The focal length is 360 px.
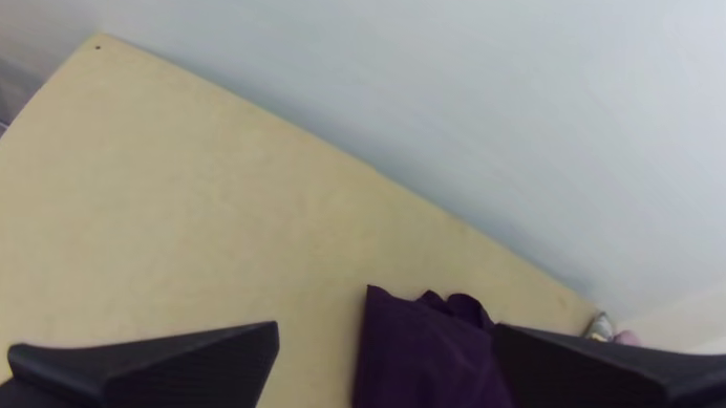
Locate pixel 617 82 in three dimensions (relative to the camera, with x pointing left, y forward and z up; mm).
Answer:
(-302, 342, 157)

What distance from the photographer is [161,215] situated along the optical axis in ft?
1.033

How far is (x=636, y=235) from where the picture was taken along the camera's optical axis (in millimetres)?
572

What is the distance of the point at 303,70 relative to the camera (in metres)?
0.413

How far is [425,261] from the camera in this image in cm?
47.2

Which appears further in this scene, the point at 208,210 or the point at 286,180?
the point at 286,180

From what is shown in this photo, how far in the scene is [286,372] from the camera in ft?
1.024

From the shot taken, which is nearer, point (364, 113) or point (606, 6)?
point (606, 6)

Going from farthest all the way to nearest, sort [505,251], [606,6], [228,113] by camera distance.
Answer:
[505,251], [228,113], [606,6]

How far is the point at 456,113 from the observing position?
1.435 ft

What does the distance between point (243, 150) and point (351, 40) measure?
0.173 meters

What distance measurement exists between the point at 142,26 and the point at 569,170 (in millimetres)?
622

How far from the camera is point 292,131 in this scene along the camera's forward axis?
0.448m

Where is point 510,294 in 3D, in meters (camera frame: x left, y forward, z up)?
(-0.239, 0.541, -0.144)

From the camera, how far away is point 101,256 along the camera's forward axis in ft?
0.872

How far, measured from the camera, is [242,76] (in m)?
0.422

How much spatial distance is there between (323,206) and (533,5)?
324mm

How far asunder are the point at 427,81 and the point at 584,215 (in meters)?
0.383

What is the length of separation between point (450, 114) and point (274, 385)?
1.211 ft

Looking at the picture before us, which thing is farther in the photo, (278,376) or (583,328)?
(583,328)

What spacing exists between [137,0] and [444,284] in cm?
54.5

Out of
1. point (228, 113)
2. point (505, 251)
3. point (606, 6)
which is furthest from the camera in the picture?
point (505, 251)

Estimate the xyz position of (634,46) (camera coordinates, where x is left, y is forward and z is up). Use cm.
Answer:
(-30.0, 29.7, 19.0)
